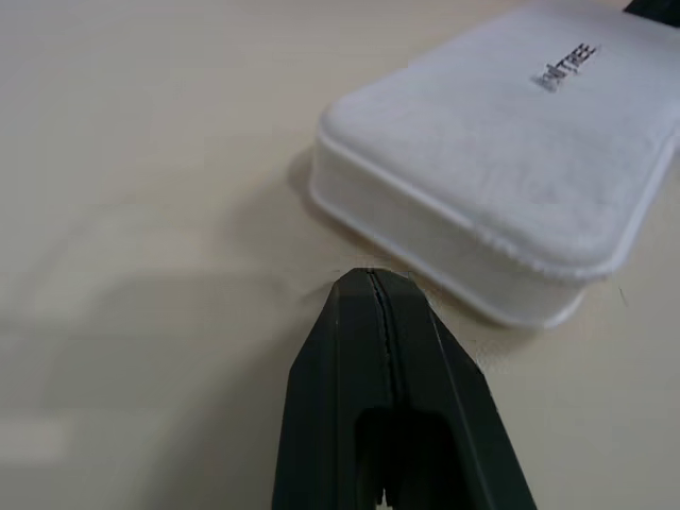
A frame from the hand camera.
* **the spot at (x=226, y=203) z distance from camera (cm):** 12.0
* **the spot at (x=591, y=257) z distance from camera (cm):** 8.1
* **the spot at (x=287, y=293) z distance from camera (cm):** 10.3
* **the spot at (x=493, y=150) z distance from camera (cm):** 10.0
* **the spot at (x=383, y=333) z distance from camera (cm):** 6.7
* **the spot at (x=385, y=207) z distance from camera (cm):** 10.0
